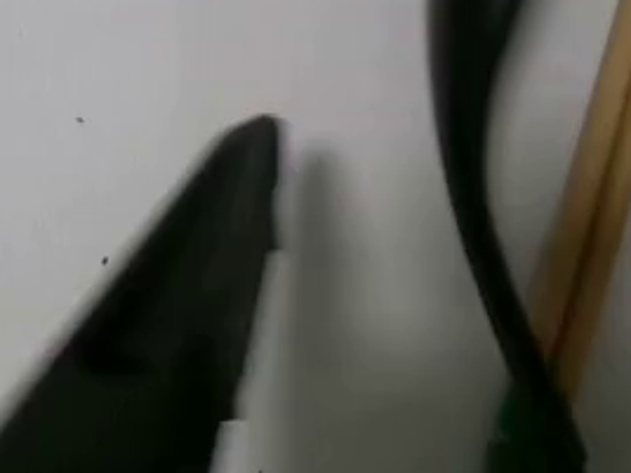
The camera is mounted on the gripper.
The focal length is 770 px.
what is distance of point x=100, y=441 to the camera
7.6 centimetres
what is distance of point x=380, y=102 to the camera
15.6 centimetres
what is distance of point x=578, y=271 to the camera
15.3 centimetres
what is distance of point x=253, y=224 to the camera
10.9 centimetres
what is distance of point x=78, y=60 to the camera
16.5 centimetres
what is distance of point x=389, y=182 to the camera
15.7 centimetres
